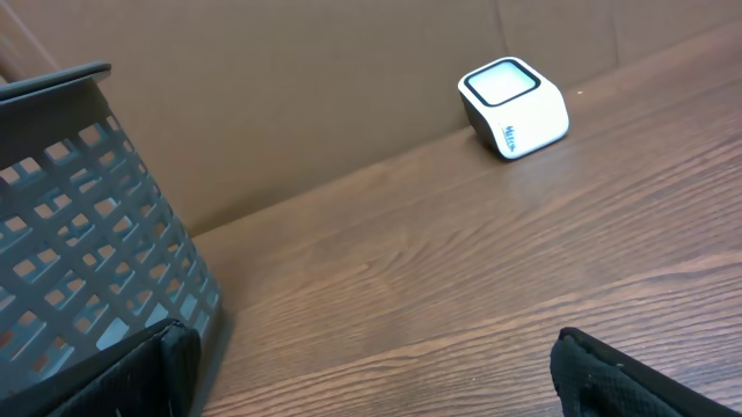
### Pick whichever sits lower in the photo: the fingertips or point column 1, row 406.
point column 1, row 406

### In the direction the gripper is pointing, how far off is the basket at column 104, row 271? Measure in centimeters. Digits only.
14.6

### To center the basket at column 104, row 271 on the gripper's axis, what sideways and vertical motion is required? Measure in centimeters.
18.9 to the left / 8.3 down

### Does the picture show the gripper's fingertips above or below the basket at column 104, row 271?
below

